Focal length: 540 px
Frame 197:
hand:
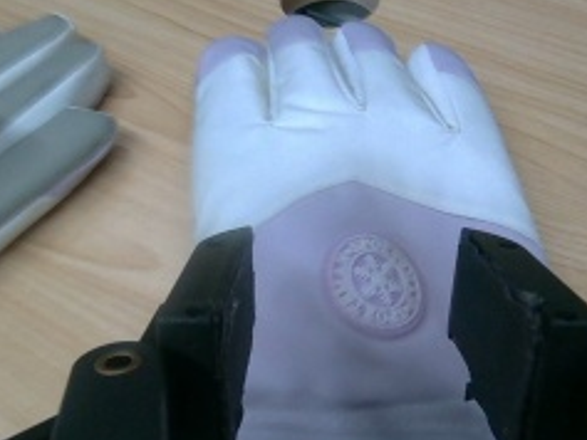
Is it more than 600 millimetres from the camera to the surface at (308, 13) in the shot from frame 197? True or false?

false

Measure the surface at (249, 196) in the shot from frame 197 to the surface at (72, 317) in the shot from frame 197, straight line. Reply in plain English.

That's roughly 77 millimetres.

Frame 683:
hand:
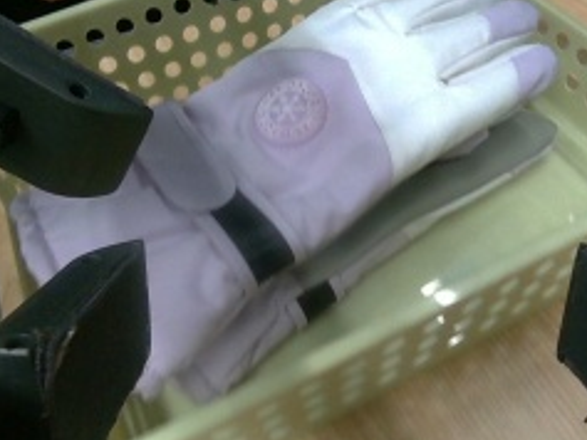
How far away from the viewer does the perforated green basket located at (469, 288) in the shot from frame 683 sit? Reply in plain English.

I'd estimate 149 millimetres.

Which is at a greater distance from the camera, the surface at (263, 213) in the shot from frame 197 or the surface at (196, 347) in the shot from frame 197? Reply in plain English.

The more distant is the surface at (263, 213) in the shot from frame 197.

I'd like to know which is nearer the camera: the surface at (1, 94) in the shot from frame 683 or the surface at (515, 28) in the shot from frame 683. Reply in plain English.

That would be the surface at (1, 94) in the shot from frame 683.

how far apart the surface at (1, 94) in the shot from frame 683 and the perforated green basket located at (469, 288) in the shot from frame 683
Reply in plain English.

About 120 millimetres.

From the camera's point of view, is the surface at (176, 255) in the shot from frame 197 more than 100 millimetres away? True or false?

true

